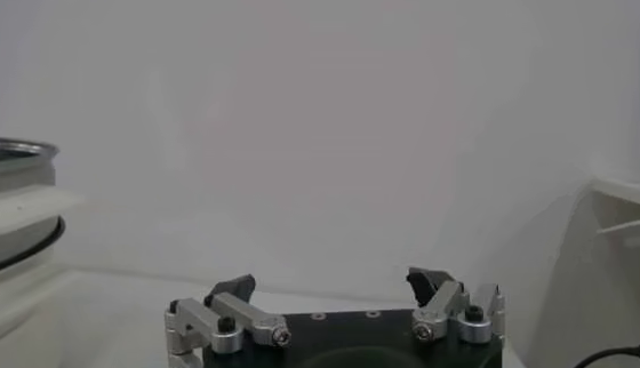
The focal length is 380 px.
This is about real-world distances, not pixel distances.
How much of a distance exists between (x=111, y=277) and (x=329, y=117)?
429 millimetres

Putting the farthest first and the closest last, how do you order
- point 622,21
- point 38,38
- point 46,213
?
point 38,38 > point 622,21 > point 46,213

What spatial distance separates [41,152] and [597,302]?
2.275ft

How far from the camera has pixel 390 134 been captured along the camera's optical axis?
0.530 m

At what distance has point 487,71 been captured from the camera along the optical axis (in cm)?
50.3

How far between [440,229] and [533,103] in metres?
0.209

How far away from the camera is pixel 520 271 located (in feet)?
1.808

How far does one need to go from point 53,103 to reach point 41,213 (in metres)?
0.398

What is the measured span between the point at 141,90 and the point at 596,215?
25.98 inches

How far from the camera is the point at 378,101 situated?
523 millimetres

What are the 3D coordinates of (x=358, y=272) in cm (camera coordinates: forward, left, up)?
(57.6, -5.8, -13.6)

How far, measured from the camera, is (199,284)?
59.3 centimetres

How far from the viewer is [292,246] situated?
578 mm

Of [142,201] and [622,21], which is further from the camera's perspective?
[142,201]

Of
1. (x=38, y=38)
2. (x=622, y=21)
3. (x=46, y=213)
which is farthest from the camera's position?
(x=38, y=38)

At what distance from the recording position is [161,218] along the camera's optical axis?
588 mm

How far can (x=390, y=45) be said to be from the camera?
507 millimetres

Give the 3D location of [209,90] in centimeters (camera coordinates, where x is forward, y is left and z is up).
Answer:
(54.2, 15.9, 13.4)

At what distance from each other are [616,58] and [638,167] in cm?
14.7

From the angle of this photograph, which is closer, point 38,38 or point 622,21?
point 622,21

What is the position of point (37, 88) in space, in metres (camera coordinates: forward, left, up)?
(0.562, 0.431, 0.145)

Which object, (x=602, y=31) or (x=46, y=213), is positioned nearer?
(x=46, y=213)

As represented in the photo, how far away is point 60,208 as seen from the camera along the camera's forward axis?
0.275 metres
